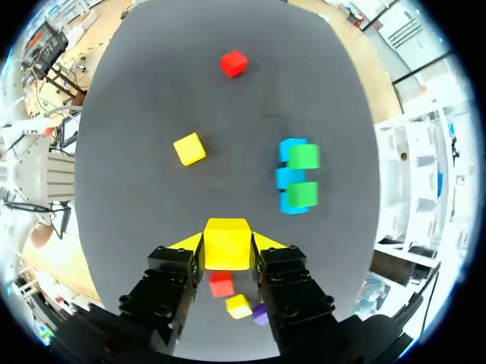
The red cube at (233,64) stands 2.9 cm high.
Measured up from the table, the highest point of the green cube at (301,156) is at 5.8 cm.
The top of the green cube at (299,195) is 5.7 cm above the table.
